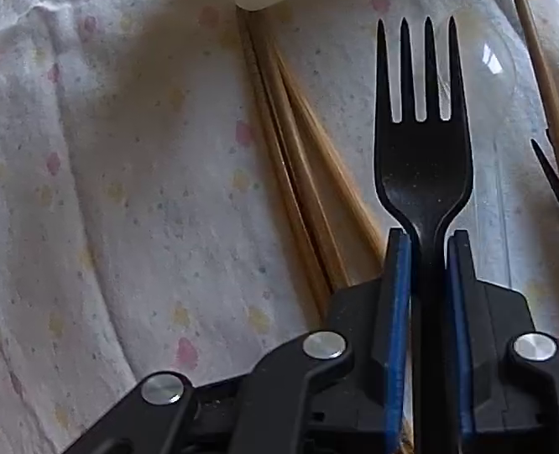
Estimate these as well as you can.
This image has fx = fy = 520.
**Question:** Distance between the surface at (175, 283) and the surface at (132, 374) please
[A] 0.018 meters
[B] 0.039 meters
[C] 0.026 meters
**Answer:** B

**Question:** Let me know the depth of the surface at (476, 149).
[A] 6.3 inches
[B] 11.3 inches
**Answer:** A

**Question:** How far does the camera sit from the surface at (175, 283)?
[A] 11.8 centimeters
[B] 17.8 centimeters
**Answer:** B

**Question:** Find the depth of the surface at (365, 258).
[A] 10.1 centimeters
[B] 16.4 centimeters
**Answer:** B

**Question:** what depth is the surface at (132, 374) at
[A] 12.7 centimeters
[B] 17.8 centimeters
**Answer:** B

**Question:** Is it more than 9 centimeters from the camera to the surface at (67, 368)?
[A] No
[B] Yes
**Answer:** B

